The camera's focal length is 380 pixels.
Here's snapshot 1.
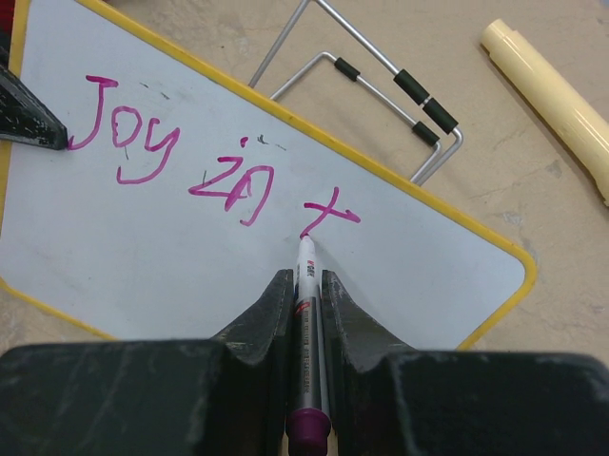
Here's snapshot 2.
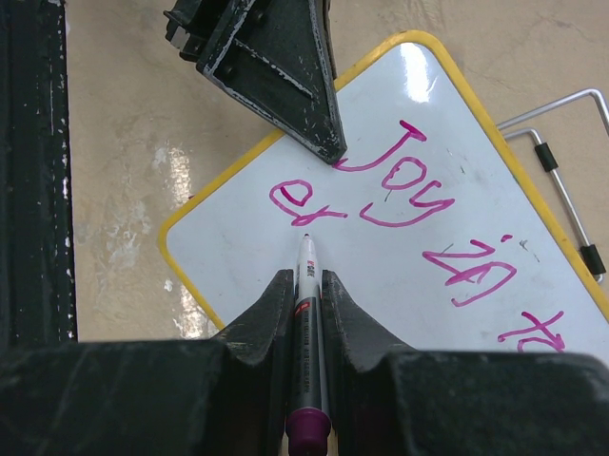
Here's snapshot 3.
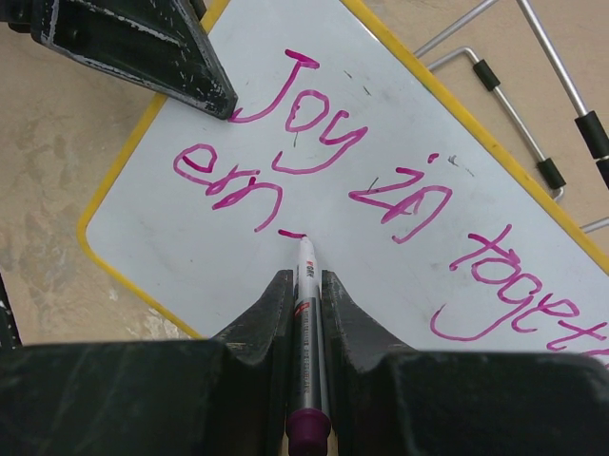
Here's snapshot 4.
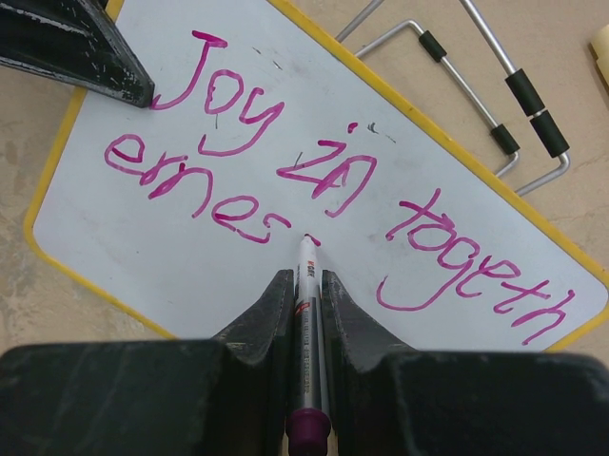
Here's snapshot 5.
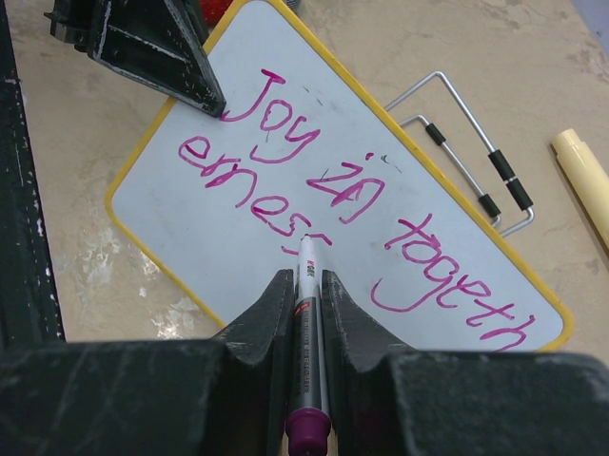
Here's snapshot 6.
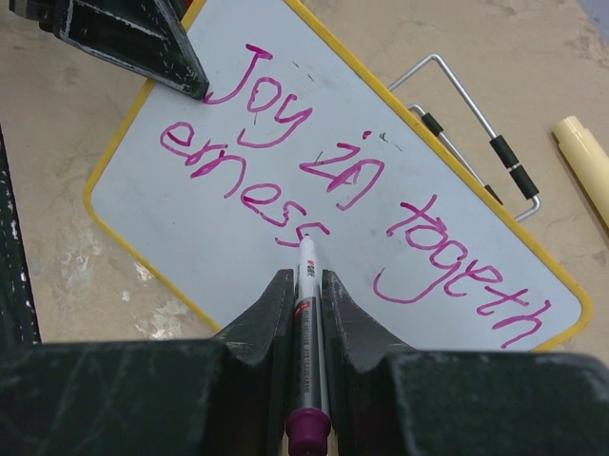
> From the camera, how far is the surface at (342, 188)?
Around 0.227 m.
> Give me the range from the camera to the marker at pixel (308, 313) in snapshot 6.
About 0.119 m from the camera.
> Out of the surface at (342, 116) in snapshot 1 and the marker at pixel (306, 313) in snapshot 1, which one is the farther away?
The surface at (342, 116) in snapshot 1, it's more distant.
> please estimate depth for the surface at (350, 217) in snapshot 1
0.197 m from the camera.
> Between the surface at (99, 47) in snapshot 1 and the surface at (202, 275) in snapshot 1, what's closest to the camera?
The surface at (99, 47) in snapshot 1 is nearer.
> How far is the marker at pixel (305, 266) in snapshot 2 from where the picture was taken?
That's 0.154 m.
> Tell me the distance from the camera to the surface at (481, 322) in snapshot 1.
Estimated at 0.214 m.
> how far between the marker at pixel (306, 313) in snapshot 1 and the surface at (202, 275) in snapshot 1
It's about 0.123 m.
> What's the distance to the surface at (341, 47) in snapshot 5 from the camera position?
Roughly 0.448 m from the viewpoint.
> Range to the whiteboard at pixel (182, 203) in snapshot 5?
I'd say 0.276 m.
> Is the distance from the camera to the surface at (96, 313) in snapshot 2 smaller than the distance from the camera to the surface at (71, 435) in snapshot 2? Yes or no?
no
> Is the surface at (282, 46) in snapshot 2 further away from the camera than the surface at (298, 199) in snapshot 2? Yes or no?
no
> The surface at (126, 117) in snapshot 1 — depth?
0.192 m.
